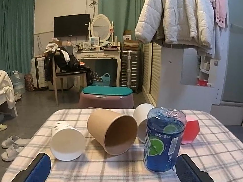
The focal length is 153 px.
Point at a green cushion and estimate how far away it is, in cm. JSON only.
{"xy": [106, 90], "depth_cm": 95.0}
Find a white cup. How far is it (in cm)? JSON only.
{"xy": [67, 140], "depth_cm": 28.7}
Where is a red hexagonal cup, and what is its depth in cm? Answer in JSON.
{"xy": [191, 131], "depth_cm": 33.4}
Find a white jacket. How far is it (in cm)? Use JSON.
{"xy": [178, 7], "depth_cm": 88.8}
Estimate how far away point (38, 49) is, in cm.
276.4
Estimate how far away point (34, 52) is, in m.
2.80
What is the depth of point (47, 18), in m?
2.49
